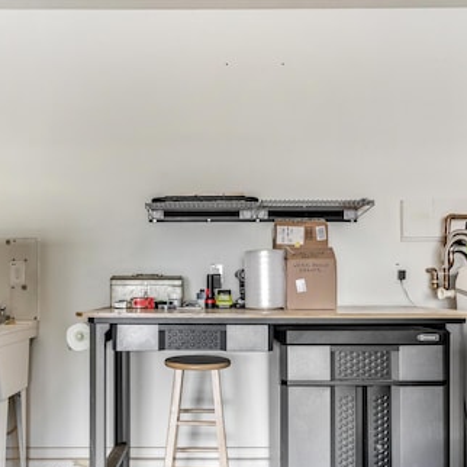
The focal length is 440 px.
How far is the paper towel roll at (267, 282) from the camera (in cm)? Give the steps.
Opposite edges: (264, 249), (264, 309)
True span ≈ 33.8 cm
Span in the image = 309 - 249 = 60 px
Depth = focal length × true span / span in the image = 440 × 33.8 / 60 = 247.9 cm
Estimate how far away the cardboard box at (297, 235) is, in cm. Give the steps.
Opposite edges: (273, 234), (328, 233)
True span ≈ 32.5 cm
Span in the image = √((328 - 273)² + (234 - 233)²) = 55 px
Depth = focal length × true span / span in the image = 440 × 32.5 / 55 = 260.0 cm
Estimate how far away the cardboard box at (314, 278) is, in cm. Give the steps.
Opposite edges: (311, 247), (311, 310)
True span ≈ 34.9 cm
Span in the image = 310 - 247 = 63 px
Depth = focal length × true span / span in the image = 440 × 34.9 / 63 = 243.7 cm
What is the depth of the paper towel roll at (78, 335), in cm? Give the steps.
Opposite edges: (77, 322), (77, 351)
True span ≈ 15.8 cm
Span in the image = 351 - 322 = 29 px
Depth = focal length × true span / span in the image = 440 × 15.8 / 29 = 239.7 cm
